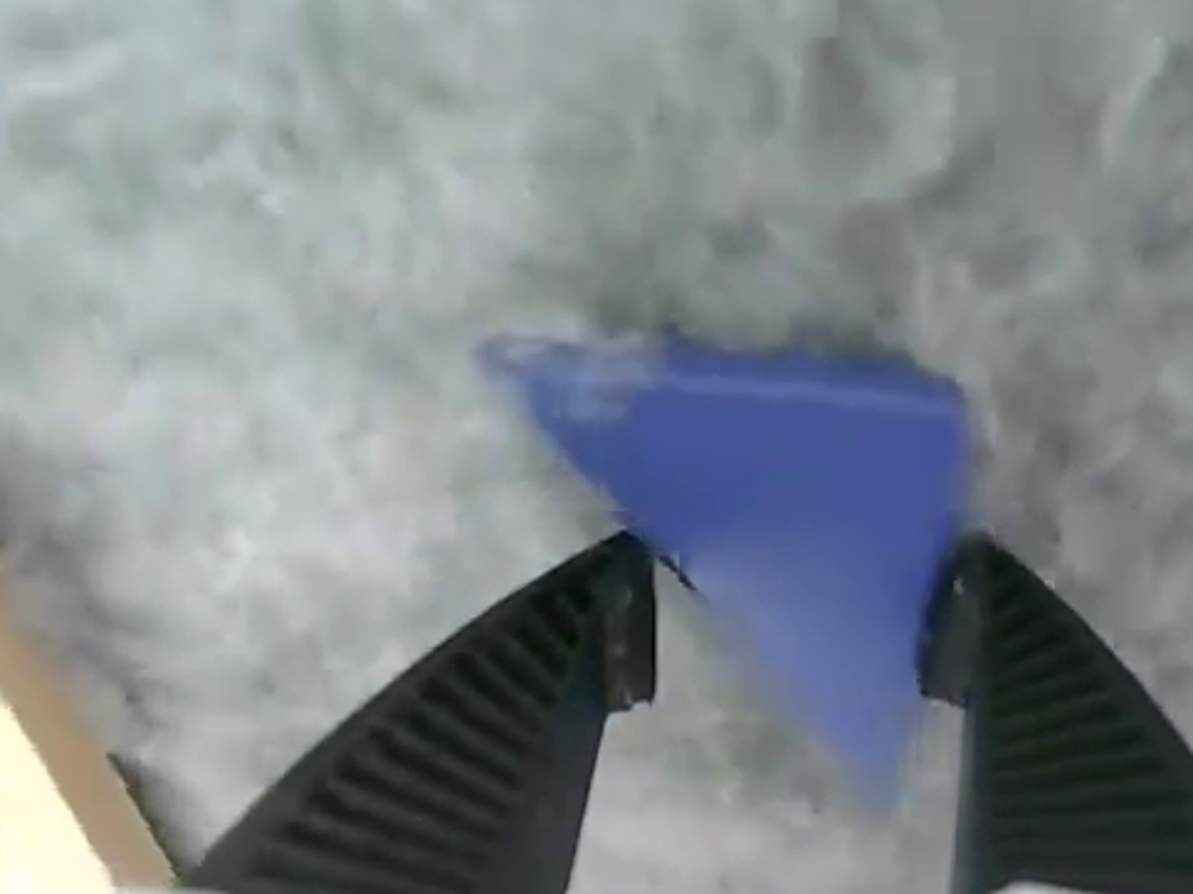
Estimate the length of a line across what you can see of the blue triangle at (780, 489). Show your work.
Physical span ~ 3.5 cm
Edge pixels: (681, 577), (919, 369)
Span in pixels = sqrt((919 - 681)**2 + (577 - 369)**2) = 316 px
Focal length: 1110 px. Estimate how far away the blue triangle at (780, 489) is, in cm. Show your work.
Depth = focal length * physical span / span in pixels = 1110 * 3.5 / 316 = 12.3 cm
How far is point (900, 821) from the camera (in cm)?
13.6
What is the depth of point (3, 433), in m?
0.126
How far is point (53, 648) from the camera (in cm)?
13.3
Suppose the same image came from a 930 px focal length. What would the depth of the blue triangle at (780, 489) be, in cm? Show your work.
Depth = focal length * physical span / span in pixels = 930 * 3.5 / 316 = 10.3 cm
